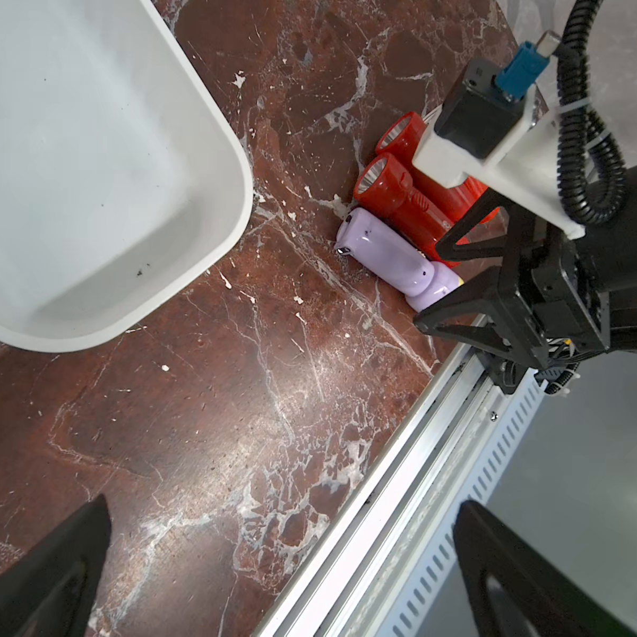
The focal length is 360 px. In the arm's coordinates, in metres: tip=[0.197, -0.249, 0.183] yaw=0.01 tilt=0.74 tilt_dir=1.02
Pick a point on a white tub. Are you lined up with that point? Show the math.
White tub: at (23, 131)
Where the gripper would land if lowered vertically: (173, 428)
Error right in the picture ~ -0.099 m
Error up in the picture ~ 0.177 m
Picture right, in the arm's axes = (cos(yaw), sin(yaw)) = (cos(0.01), sin(0.01)) = (1.000, 0.010)
Picture up, in the arm's axes = (-sin(yaw), cos(yaw)) = (-0.010, 1.000)
Move = error right * picture right + error up * picture up = -0.099 * (1.000, 0.010) + 0.177 * (-0.010, 1.000) = (-0.101, 0.176) m
Goal = tip + move = (0.197, -0.249) + (-0.101, 0.176) = (0.096, -0.073) m
Length of the move = sqrt((-0.101)**2 + 0.176**2) = 0.203 m
Lined up (within 0.02 m)? 0.203 >= 0.02, so no
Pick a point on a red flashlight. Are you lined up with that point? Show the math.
Red flashlight: at (455, 200)
Where the gripper would land if lowered vertically: (173, 428)
Error right in the picture ~ 0.251 m
Error up in the picture ~ 0.189 m
Picture right, in the arm's axes = (cos(yaw), sin(yaw)) = (cos(0.01), sin(0.01)) = (1.000, 0.010)
Picture up, in the arm's axes = (-sin(yaw), cos(yaw)) = (-0.010, 1.000)
Move = error right * picture right + error up * picture up = 0.251 * (1.000, 0.010) + 0.189 * (-0.010, 1.000) = (0.249, 0.192) m
Goal = tip + move = (0.197, -0.249) + (0.249, 0.192) = (0.446, -0.057) m
Length of the move = sqrt(0.249**2 + 0.192**2) = 0.314 m
Lined up (within 0.02 m)? 0.314 >= 0.02, so no
